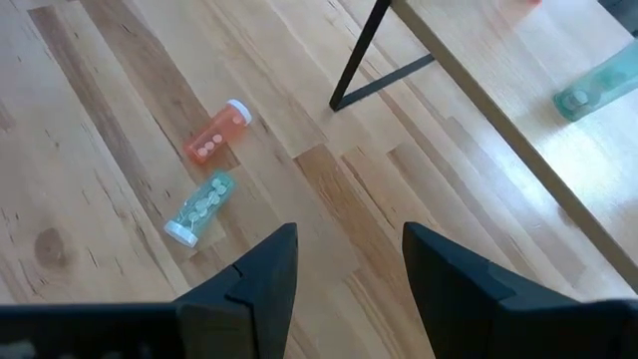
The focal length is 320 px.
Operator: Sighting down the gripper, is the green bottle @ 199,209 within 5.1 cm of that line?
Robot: No
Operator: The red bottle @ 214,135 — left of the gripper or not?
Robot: Yes
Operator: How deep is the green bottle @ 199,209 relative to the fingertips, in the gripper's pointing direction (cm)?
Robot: 13.7 cm
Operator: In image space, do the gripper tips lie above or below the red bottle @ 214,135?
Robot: Below
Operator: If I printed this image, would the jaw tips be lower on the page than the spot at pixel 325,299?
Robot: No
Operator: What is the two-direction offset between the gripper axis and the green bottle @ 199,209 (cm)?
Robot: Left 11.1 cm / down 5.6 cm
